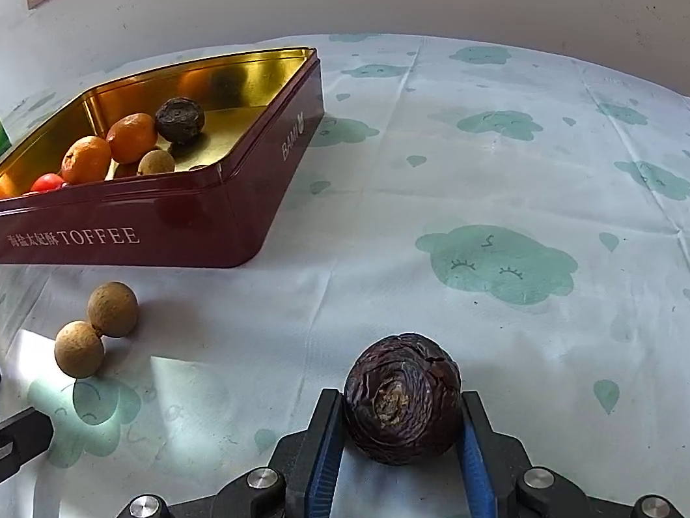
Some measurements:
How wide should I open the fingers to get around the wrinkly dark fruit at (402,406)?
[A] 3.3 cm
[B] 1.8 cm
Answer:
[A] 3.3 cm
Checking: how far is the wrinkly dark fruit at (402,406) from the dark wrinkled fruit at (181,118)?
[A] 123.0 cm
[B] 43.3 cm
[C] 73.0 cm
[D] 25.7 cm
Answer:
[D] 25.7 cm
From the camera's point of view, is the dark wrinkled fruit at (181,118) or the wrinkly dark fruit at (402,406) farther away?
[A] the dark wrinkled fruit
[B] the wrinkly dark fruit
Answer:
[A] the dark wrinkled fruit
